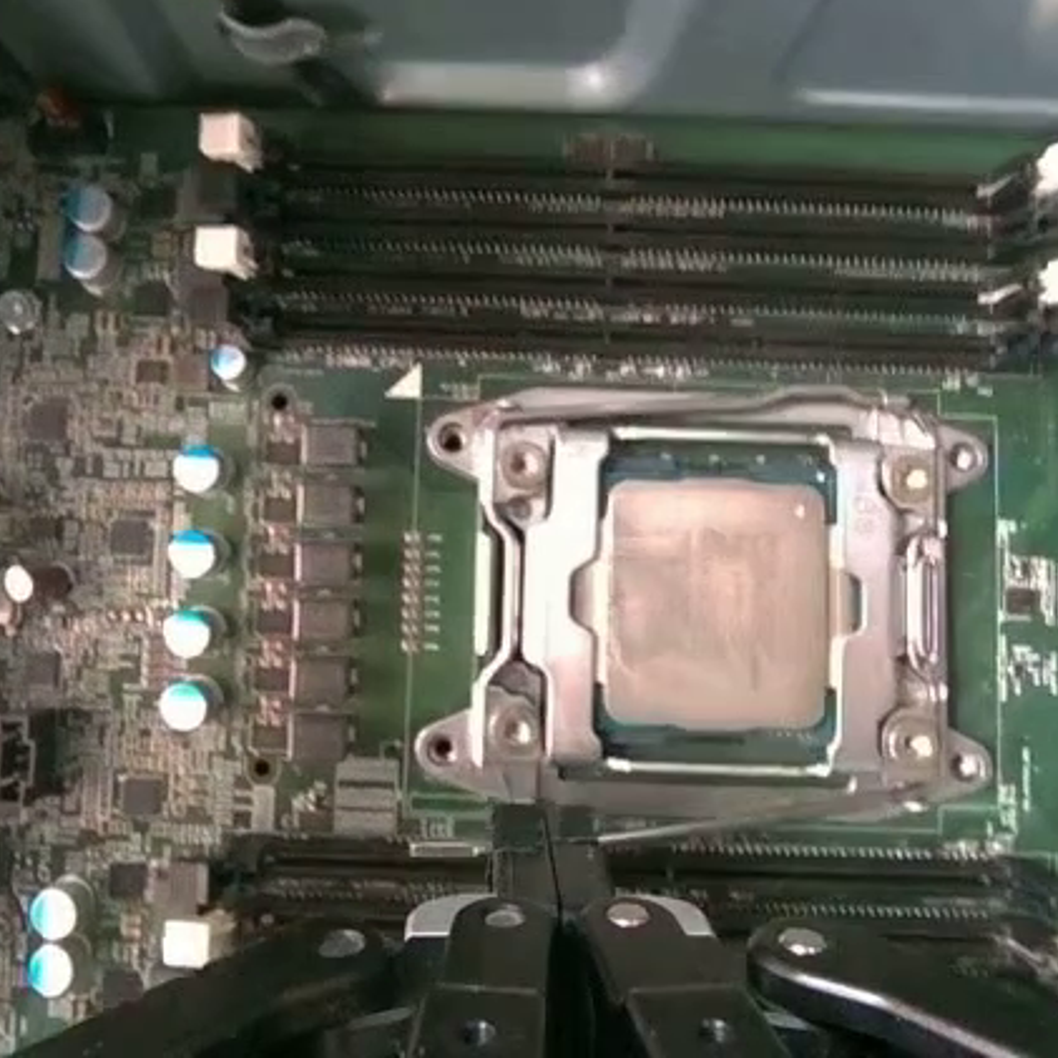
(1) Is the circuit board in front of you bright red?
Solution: No, the circuit board is green.
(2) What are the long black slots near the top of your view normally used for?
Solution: They are normally used to hold memory (RAM) modules.
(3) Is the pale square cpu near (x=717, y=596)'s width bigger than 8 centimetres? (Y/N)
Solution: N
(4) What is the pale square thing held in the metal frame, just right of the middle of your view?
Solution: It is a computer processor (CPU) with a metal lid.
